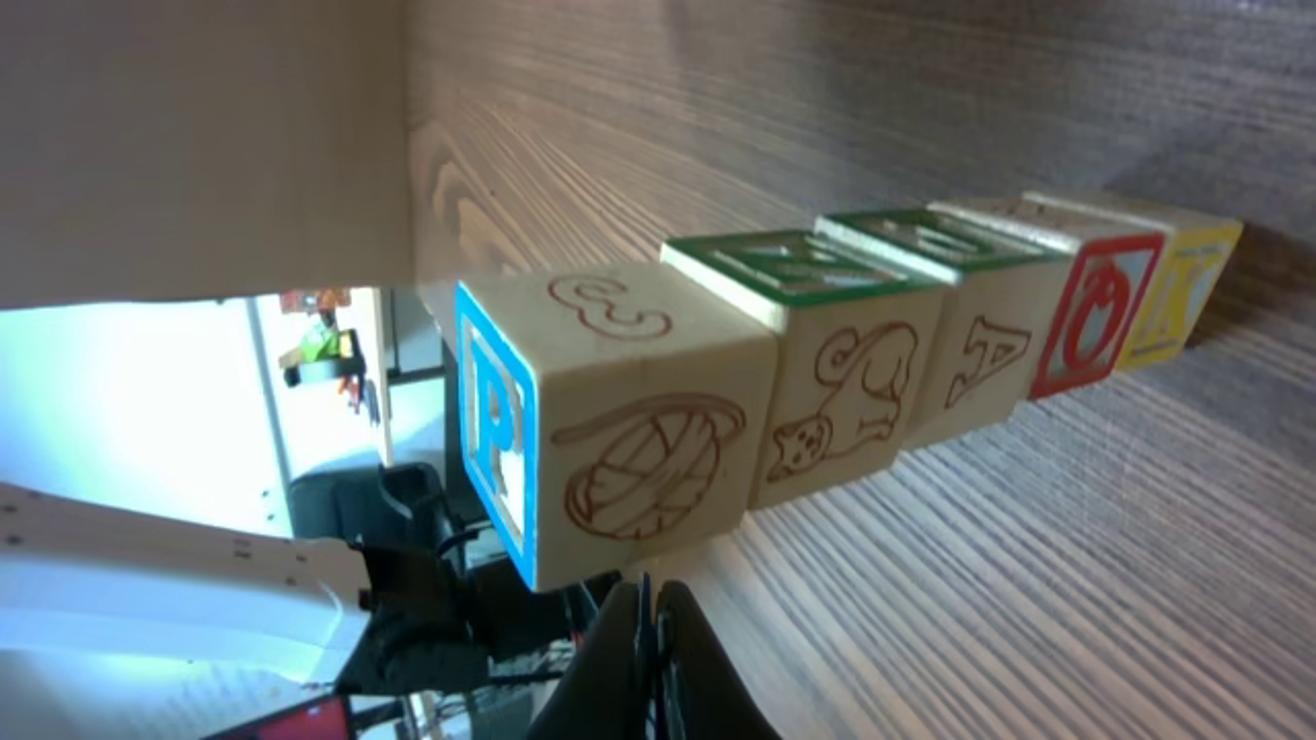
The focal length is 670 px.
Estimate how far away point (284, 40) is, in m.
0.672
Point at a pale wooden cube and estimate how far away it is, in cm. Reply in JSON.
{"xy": [619, 368], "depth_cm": 6.7}
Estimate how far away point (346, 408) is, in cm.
266.8
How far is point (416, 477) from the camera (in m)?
2.695
